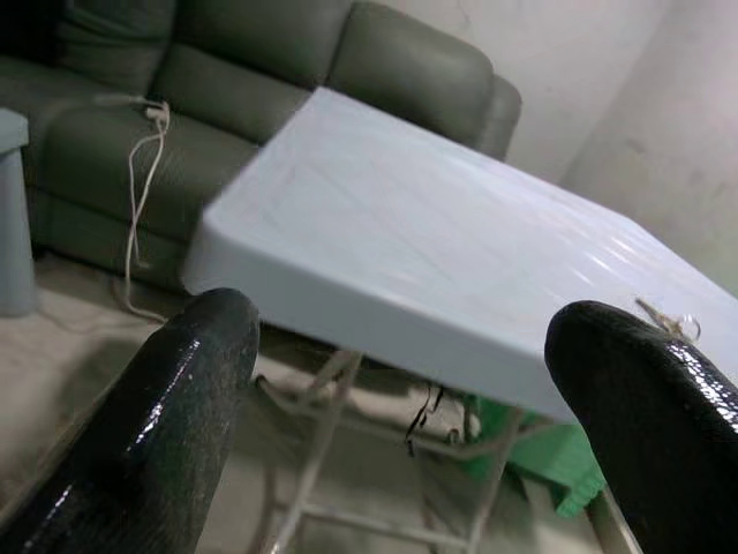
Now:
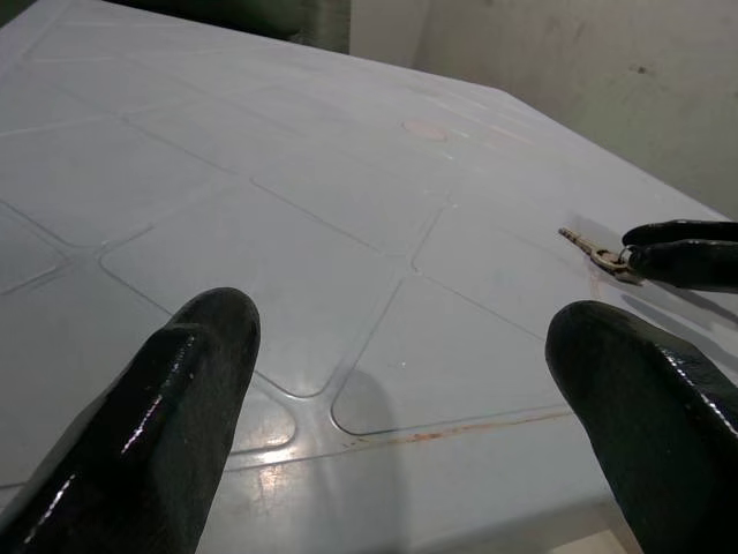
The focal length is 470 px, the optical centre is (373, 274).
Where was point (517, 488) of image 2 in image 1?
hidden
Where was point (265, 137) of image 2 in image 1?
[447, 195]
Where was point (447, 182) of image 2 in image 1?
[560, 253]
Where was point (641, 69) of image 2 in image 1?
out of view
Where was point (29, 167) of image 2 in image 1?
[339, 174]
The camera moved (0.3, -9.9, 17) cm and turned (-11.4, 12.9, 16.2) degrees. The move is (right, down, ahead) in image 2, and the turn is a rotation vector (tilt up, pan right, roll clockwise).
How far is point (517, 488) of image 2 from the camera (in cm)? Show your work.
In image 1: hidden, so can't triangulate
Estimated depth ≈ 14.5 cm
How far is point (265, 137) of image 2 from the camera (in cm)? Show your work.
In image 1: (447, 195)
Lens distortion: small
Without the rotation = (447, 195) rotated by (11.4, -12.9, -16.2) degrees = (303, 92)
Parallax in y = 92 − 137 = -45 px
Pixels from centre = 92 − 274 = -182 px
Depth = (focal length × move down − pixels from centre × move ahead) / parallax = (470 × (-9.9) − (-182) × 17) / (-45) = (-4653 − (-3094)) / (-45) = -1559 / (-45) = 34.6 cm
